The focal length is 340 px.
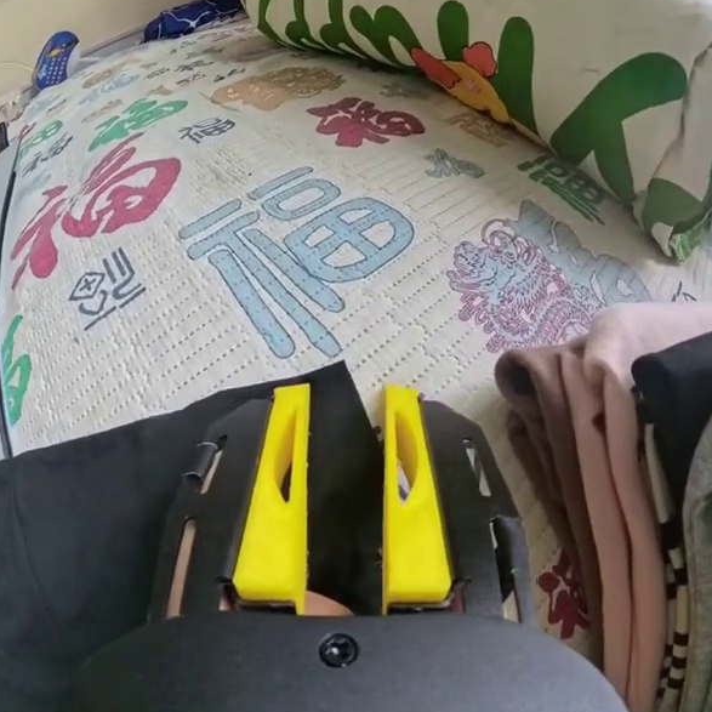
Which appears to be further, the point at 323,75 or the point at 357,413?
the point at 323,75

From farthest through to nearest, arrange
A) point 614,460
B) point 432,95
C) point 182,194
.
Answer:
point 432,95, point 182,194, point 614,460

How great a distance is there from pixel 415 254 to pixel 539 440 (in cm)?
28.7

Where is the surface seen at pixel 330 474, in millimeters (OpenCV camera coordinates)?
(-24, 112, 312)

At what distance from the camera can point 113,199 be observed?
0.534 m

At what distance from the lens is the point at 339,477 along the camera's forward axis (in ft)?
1.021

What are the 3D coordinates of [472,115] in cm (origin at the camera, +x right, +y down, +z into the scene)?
(29.4, -61.2, 72.6)

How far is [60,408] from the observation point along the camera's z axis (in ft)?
1.098

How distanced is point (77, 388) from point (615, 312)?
598 millimetres

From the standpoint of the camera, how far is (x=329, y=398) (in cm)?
35.0

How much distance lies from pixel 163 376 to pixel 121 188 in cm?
48.2

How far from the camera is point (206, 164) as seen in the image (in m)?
0.577

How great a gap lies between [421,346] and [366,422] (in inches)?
4.39

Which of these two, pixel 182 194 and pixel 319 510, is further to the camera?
pixel 182 194

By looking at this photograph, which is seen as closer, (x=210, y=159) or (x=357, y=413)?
(x=357, y=413)

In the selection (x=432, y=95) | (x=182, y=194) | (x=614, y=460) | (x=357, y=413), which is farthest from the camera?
(x=432, y=95)

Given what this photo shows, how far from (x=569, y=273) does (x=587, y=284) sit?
0.111ft

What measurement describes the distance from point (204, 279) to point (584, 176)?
0.810 metres

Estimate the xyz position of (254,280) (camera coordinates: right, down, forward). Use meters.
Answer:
(-0.132, -0.099, 0.430)

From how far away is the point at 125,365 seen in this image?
1.200 ft

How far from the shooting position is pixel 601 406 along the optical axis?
0.245m

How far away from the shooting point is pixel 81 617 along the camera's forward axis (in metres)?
0.218

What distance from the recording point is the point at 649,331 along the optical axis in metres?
0.232
